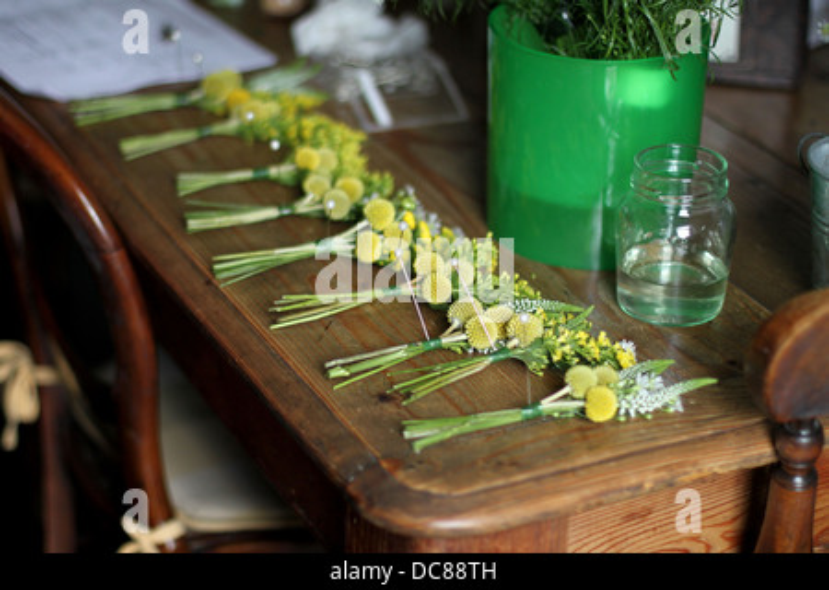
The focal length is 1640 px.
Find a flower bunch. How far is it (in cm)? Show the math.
Pixel: (573, 401)
Opposite edges: (404, 434), (710, 378)
Apparent span = √((710 − 404)² + (434 − 378)²) = 311 px
Real span ≈ 16.5 cm
Depth = focal length × real span / apparent span = 1640 × 16.5 / 311 = 87.0 cm
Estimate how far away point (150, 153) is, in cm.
116.3
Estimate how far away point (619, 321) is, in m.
0.952
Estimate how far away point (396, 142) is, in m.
1.194
